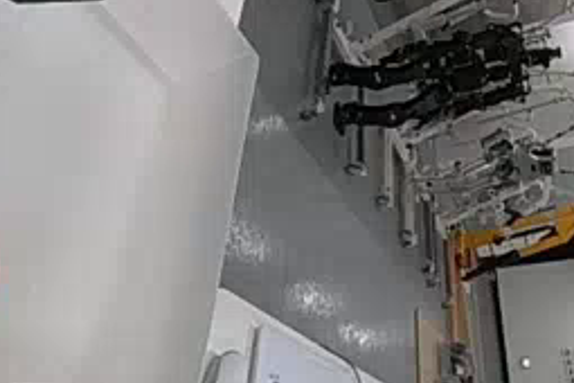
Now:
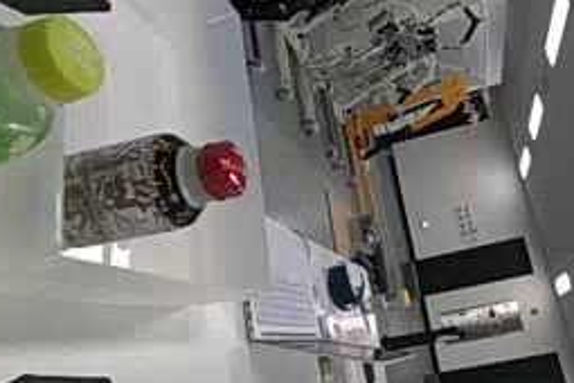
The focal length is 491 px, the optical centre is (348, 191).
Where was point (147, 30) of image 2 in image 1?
[124, 61]
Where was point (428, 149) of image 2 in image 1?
[537, 280]
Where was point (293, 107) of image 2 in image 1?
[394, 216]
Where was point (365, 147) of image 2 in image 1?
[466, 268]
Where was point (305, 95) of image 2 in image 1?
[406, 205]
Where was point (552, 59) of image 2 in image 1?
out of view
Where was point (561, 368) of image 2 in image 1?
out of view
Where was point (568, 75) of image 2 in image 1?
out of view
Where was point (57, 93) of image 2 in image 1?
out of view
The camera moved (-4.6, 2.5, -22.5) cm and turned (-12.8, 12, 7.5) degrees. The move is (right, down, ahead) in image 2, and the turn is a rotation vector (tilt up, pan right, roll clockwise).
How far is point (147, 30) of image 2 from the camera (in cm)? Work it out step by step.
Match in image 1: (124, 61)
Lens distortion: small
Corrected for the turn = (124, 61) rotated by (12.8, -12, -7.5) degrees = (-73, -48)
Disparity in x = -73 - 147 = -220 px
Pixels from centre = -73 - 348 = -421 px
Depth = (focal length * move right - pixels from centre * move ahead) / disparity = (491 * (-4.6) - (-421) * (-22.5)) / (-220) = (-2258.6 - 9472.5) / (-220) = -11731.1 / (-220) = 53.3 cm
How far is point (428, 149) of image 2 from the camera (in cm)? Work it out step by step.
Match in image 1: (537, 280)
Lens distortion: small
Corrected for the turn = (537, 280) rotated by (12.8, -12, -7.5) degrees = (427, 150)
Disparity in x = 427 - 428 = -1 px, too small to triangulate
Depth ≈ 948.1 cm
